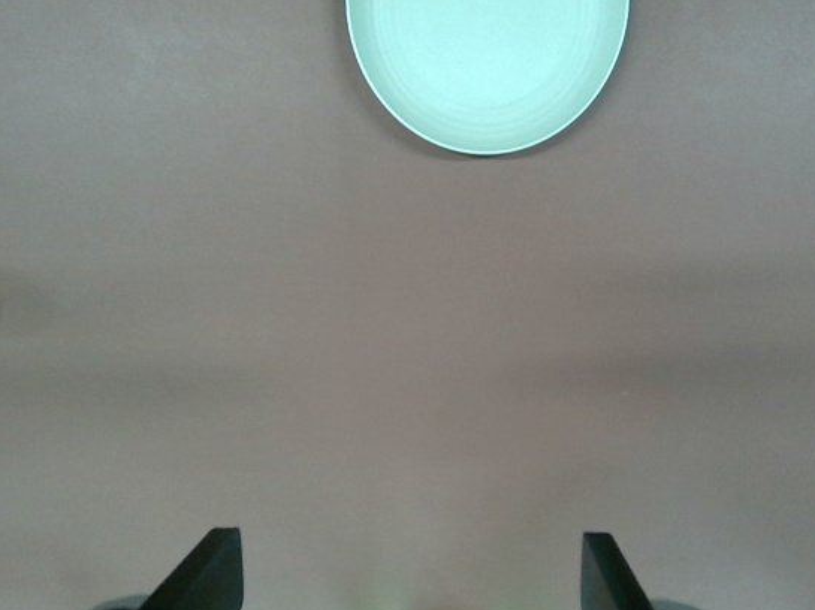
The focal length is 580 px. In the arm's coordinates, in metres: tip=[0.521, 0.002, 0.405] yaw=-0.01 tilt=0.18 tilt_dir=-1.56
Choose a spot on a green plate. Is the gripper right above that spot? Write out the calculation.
Green plate: pixel (486, 57)
Where the gripper would land: (437, 272)
Error right in the image ≈ 0.045 m
Error up in the image ≈ 0.185 m
Image right, in the arm's axes = (cos(yaw), sin(yaw)) = (cos(-0.01), sin(-0.01)) = (1.000, -0.010)
Image up, in the arm's axes = (-sin(yaw), cos(yaw)) = (0.010, 1.000)
Move = error right × image right + error up × image up = 0.045 × (1.000, -0.010) + 0.185 × (0.010, 1.000) = (0.047, 0.185) m
Target = tip + move = (0.521, 0.002) + (0.047, 0.185) = (0.568, 0.187) m
Length of the move = √(0.047² + 0.185²) = 0.191 m
Lined up (within 0.02 m)? 0.191 ≥ 0.02, so no
